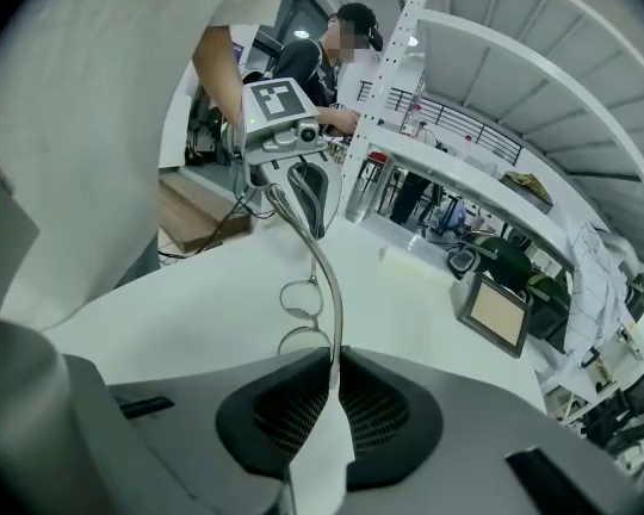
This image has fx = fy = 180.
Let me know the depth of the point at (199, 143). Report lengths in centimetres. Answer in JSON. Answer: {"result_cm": 255.4}
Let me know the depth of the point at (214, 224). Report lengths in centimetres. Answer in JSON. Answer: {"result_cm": 156.5}
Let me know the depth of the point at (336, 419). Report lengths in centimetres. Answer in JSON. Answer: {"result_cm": 12.0}
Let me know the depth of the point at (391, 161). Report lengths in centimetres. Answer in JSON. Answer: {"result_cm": 86.2}
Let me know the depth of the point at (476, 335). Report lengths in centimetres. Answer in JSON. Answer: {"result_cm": 23.6}
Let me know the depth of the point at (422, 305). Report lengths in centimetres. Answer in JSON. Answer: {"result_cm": 27.4}
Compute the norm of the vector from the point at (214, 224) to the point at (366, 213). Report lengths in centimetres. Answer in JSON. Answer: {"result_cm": 138.5}
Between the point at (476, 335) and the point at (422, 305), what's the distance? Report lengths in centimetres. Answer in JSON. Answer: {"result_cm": 11.7}
